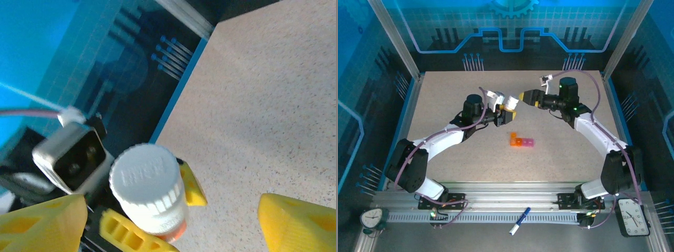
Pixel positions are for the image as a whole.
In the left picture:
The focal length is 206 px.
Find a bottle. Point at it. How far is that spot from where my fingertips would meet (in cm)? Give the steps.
Where the fingertips would meet: at (171, 204), depth ≈ 9.3 cm
Bottle: at (147, 182), depth ≈ 11.7 cm
Ahead = object depth - fingertip depth = 11.7 - 9.3 = 2.4 cm
Right of the fingertips ≈ -1.4 cm
Down from the fingertips ≈ -0.4 cm
Distance = √(ahead² + right² + down²) = √(2.4² + (-1.4)² + (-0.4)²) = 2.8 cm
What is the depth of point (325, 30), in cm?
37.2
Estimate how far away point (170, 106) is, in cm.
78.0
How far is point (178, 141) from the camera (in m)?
0.62
